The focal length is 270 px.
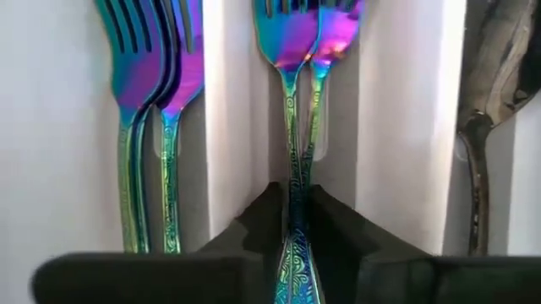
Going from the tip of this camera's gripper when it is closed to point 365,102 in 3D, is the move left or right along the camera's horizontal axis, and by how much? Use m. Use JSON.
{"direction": "right", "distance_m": 0.020}

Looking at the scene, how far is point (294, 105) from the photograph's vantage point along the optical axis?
0.09 meters

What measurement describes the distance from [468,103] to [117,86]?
0.12m

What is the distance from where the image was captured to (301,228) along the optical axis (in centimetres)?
9.4

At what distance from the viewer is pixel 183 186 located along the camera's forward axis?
9.8 centimetres

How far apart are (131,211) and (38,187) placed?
38 millimetres

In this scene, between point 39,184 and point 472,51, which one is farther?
point 39,184

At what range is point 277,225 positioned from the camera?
0.250ft

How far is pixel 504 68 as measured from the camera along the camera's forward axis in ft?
0.28

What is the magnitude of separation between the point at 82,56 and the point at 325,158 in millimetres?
93

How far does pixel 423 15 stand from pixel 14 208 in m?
0.16

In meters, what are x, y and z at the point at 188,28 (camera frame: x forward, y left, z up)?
(0.088, 0.026, 0.040)

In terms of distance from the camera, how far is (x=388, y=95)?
84 mm

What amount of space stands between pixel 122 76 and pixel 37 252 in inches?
3.06

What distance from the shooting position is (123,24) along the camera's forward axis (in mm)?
92

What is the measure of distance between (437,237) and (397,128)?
0.121 feet

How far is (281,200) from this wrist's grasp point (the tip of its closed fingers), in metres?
0.02

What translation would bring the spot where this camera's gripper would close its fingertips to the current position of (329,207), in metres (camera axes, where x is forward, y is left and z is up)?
(-0.025, -0.007, 0.002)

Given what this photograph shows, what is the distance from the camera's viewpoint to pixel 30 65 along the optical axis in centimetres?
9.8

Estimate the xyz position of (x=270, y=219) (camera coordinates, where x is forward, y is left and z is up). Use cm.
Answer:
(7.5, 0.0, -1.9)

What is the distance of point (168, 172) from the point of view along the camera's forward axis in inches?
3.83

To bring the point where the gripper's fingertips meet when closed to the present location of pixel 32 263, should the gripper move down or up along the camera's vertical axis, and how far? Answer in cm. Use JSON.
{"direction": "down", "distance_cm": 2.5}

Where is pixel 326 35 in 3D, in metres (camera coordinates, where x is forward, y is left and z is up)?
(0.087, -0.018, 0.037)
